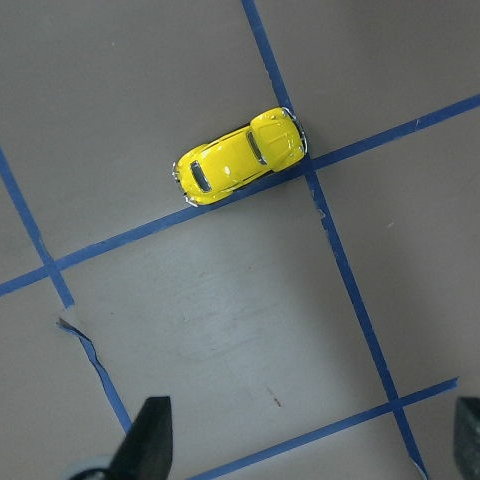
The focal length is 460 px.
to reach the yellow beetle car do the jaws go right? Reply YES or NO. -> NO
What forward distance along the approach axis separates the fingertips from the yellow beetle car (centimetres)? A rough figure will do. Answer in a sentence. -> In the gripper's forward direction, the gap from the tips to the yellow beetle car measures 19 centimetres.
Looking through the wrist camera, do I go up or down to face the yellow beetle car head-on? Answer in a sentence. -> In the camera picture, the jaws need to travel toward the yellow beetle car by going up.
